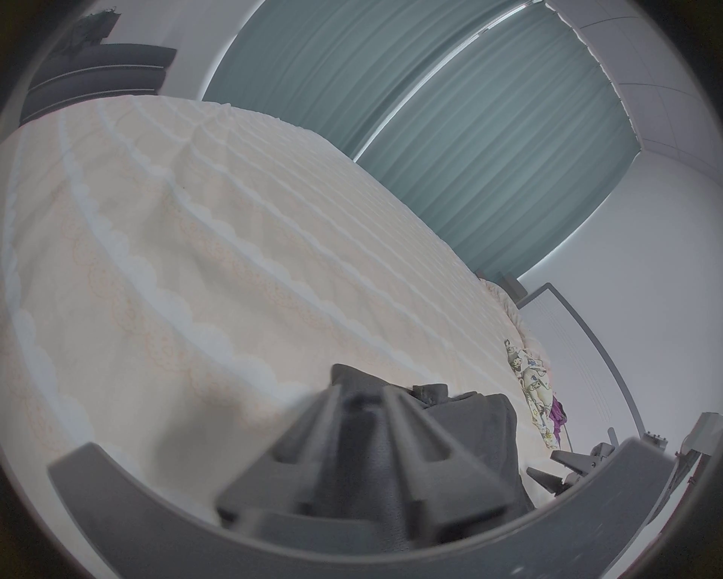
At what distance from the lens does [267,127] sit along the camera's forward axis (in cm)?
41.7

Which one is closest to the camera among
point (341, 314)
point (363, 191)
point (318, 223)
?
point (341, 314)

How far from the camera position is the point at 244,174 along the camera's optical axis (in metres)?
0.201

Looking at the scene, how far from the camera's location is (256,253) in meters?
0.144

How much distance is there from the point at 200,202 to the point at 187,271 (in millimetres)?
79

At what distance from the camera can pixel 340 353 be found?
5.49 inches

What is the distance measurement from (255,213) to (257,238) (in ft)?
0.125

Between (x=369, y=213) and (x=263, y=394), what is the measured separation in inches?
16.57

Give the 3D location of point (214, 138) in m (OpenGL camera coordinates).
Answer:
(-0.224, 0.232, -0.205)

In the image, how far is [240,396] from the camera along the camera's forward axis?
0.080 metres

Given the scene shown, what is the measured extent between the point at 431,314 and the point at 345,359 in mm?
200

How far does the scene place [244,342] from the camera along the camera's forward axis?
0.324 ft

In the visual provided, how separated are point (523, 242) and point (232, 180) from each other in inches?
78.86

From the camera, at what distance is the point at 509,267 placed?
1.549 m

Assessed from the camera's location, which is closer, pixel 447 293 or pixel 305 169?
pixel 305 169

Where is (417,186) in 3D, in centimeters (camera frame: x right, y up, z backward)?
(41.4, 75.7, -129.4)

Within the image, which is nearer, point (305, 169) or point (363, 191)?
point (305, 169)

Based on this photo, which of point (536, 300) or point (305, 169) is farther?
point (536, 300)

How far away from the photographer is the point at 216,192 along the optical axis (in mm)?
150

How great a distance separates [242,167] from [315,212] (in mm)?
118

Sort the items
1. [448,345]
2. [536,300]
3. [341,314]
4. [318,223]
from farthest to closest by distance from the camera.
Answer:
1. [536,300]
2. [448,345]
3. [318,223]
4. [341,314]

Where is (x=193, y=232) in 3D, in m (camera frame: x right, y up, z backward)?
(-0.122, 0.042, -0.112)

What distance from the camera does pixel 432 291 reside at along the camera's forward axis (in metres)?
0.370
